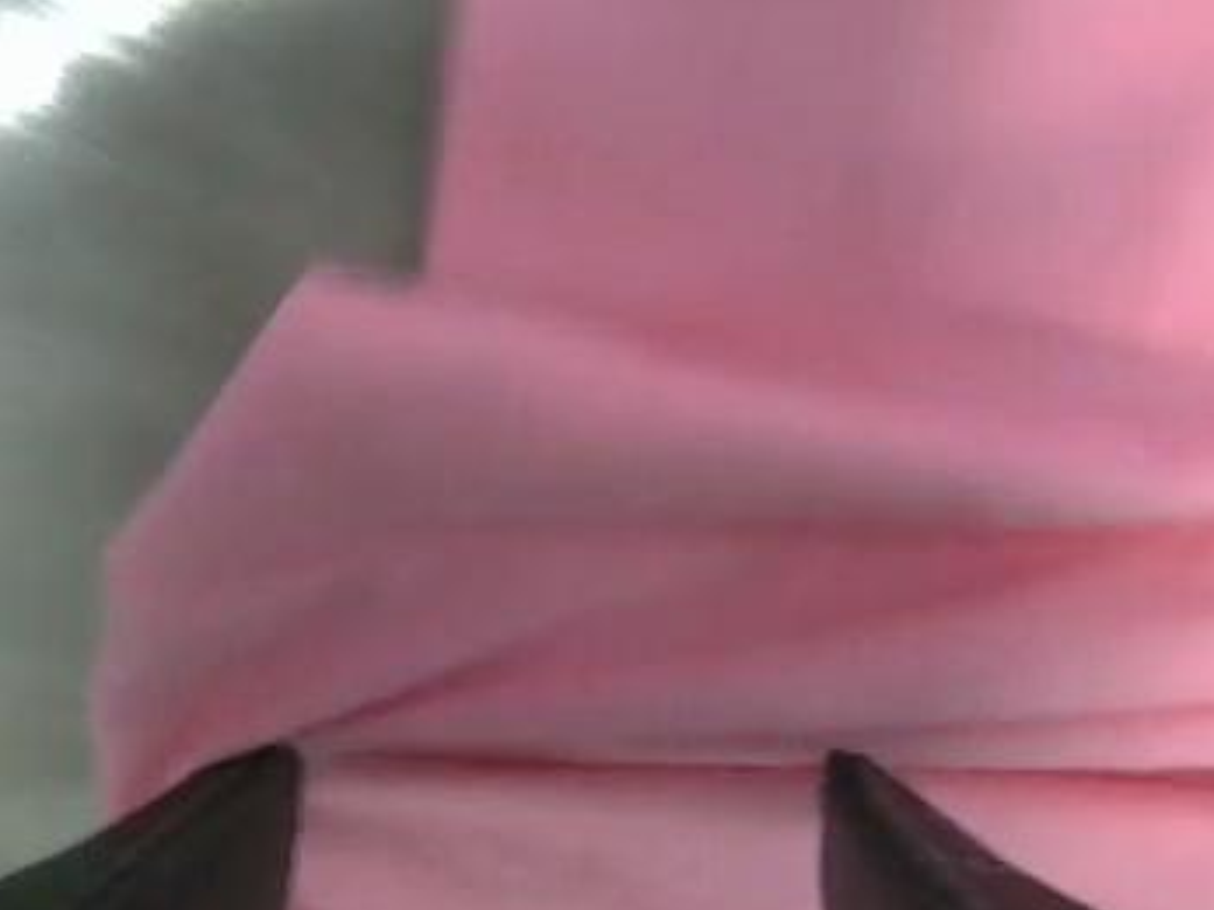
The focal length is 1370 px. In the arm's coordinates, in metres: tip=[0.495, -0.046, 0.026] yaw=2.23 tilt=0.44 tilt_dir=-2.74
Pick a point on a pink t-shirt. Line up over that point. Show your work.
Pink t-shirt: pixel (1068, 313)
Where the gripper would land: (552, 778)
Gap right in the picture ≈ 0.051 m
Gap up in the picture ≈ 0.050 m
Picture right, in the arm's axes = (cos(yaw), sin(yaw)) = (cos(2.23), sin(2.23)) = (-0.612, 0.790)
Picture up, in the arm's axes = (-sin(yaw), cos(yaw)) = (-0.790, -0.612)
Move = gap right × picture right + gap up × picture up = 0.051 × (-0.612, 0.790) + 0.050 × (-0.790, -0.612) = (-0.071, 0.010) m
Target = tip + move = (0.495, -0.046) + (-0.071, 0.010) = (0.424, -0.036) m
Distance to move = √((-0.071)² + 0.010²) = 0.072 m
Lined up before the move (within 0.02 m)? 0.072 ≥ 0.02, so no
